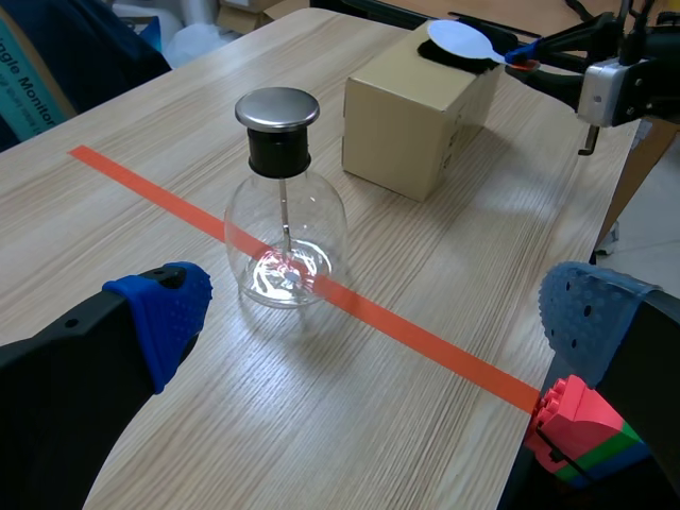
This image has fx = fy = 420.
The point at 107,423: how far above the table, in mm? Its height is 200 mm.
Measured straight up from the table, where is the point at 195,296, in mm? Its height is 196 mm.
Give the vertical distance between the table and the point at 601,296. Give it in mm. Its height is 211 mm.
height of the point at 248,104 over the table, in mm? Its height is 156 mm.
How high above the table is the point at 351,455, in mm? It's 0 mm up.
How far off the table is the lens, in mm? It's 282 mm up.
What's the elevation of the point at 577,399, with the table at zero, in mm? It's 27 mm up.
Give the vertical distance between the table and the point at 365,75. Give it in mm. Its height is 105 mm.
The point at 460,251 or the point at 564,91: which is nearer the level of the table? The point at 460,251 is lower.
